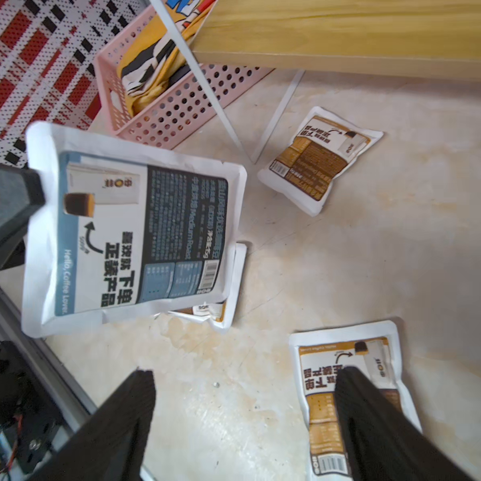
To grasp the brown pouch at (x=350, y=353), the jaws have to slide right.
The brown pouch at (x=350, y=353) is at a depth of 9.5 in.
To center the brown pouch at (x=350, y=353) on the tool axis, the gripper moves 3.8 in right and 4.2 in down.
